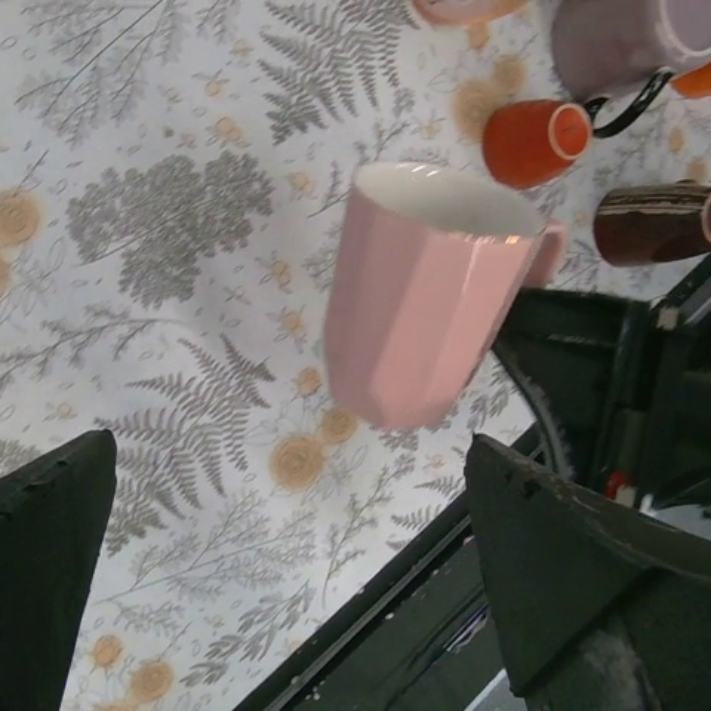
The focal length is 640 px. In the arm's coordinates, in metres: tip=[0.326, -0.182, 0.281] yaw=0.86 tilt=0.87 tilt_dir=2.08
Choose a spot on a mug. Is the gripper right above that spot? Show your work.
Mug: pixel (451, 240)
Spot straight below the gripper: (128, 364)
Error right in the image ≈ 0.089 m
Error up in the image ≈ 0.057 m
Image right, in the arm's axes = (cos(yaw), sin(yaw)) = (cos(0.86), sin(0.86)) = (0.652, 0.758)
Image up, in the arm's axes = (-sin(yaw), cos(yaw)) = (-0.758, 0.652)
Move = error right · image right + error up · image up = 0.089 · (0.652, 0.758) + 0.057 · (-0.758, 0.652) = (0.015, 0.105) m
Target = tip + move = (0.326, -0.182) + (0.015, 0.105) = (0.341, -0.077) m
Length of the move = √(0.015² + 0.105²) = 0.106 m
Lined up (within 0.02 m)? 0.106 ≥ 0.02, so no
